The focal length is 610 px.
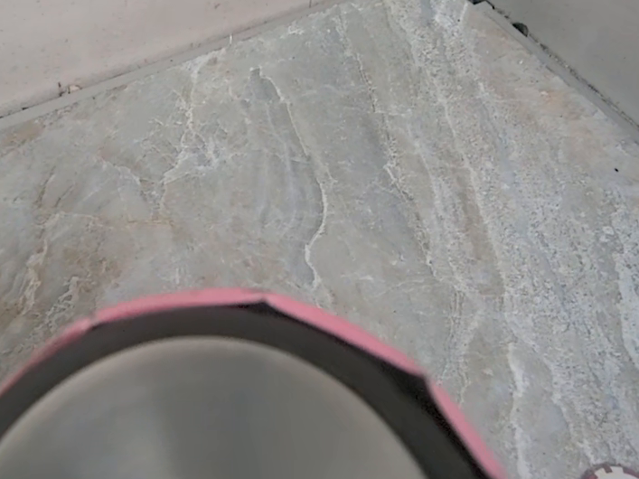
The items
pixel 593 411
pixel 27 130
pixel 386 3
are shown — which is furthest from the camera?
pixel 386 3

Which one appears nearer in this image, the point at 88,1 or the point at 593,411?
the point at 593,411

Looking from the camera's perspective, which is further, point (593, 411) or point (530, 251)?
point (530, 251)

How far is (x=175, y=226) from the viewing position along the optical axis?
0.343 m

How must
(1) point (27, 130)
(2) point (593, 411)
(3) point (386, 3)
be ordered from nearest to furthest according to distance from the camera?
(2) point (593, 411), (1) point (27, 130), (3) point (386, 3)

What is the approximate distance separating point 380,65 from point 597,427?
0.241 m

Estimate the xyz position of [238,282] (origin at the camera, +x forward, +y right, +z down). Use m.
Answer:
(0.330, -0.047, 0.022)

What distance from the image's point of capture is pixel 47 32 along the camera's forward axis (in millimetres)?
362

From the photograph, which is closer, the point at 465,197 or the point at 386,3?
the point at 465,197

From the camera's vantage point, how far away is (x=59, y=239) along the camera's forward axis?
1.074 feet

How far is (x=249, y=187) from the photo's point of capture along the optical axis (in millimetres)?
365

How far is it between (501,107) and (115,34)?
265 millimetres

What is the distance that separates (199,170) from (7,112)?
5.91 inches

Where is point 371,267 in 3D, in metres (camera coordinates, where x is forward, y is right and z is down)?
(0.348, 0.025, 0.014)

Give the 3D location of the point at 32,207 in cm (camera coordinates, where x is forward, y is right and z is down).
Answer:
(33.6, -17.2, -1.7)

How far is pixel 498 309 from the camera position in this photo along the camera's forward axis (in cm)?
34.6

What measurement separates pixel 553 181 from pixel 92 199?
10.98 inches

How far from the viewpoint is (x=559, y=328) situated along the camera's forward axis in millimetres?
346

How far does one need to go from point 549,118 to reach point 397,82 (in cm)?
9.9

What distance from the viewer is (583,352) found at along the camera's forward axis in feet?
1.118

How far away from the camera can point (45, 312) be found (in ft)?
0.999

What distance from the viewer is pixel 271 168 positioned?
1.224ft
